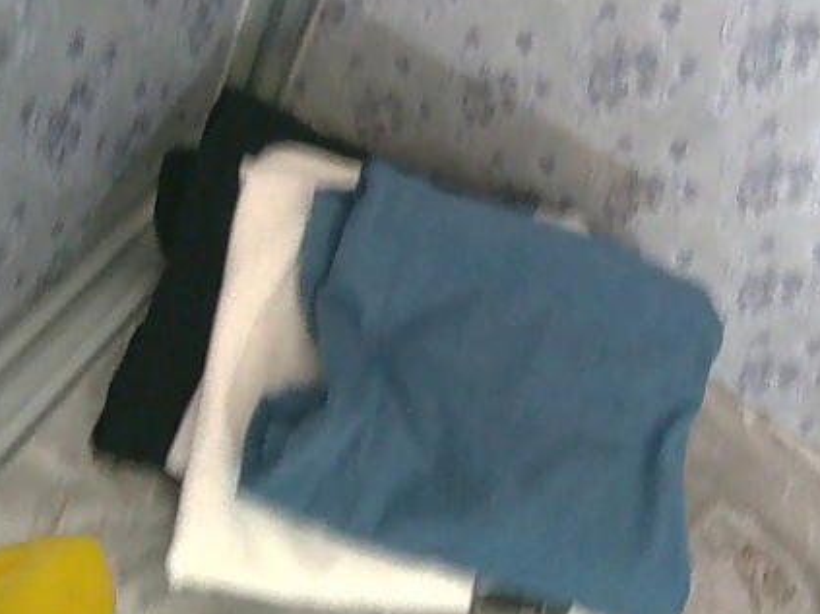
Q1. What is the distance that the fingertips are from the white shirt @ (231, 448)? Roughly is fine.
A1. 26 cm.

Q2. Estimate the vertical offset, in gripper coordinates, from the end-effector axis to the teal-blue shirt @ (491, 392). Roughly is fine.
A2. 13 cm down.

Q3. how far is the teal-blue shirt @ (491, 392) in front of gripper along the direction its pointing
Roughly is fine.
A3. 24 cm.

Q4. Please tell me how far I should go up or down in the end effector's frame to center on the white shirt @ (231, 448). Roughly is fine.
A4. 13 cm down.

